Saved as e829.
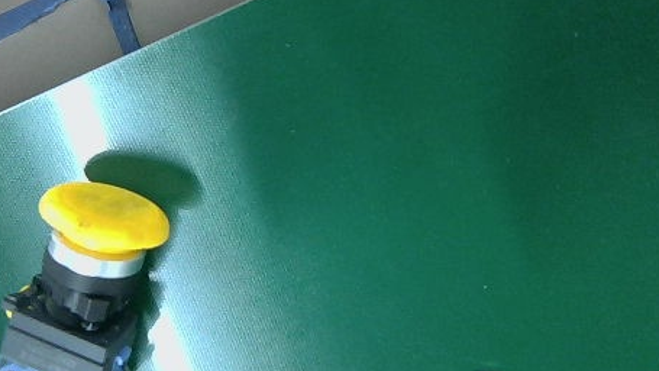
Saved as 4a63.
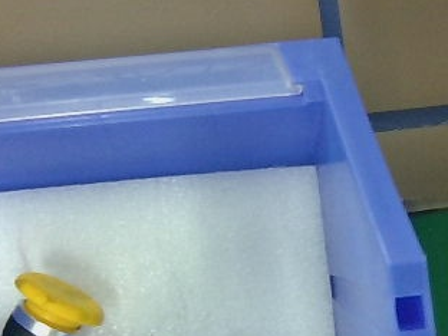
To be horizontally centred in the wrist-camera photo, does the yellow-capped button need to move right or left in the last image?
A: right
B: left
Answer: A
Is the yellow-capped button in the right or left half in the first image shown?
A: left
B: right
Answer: A
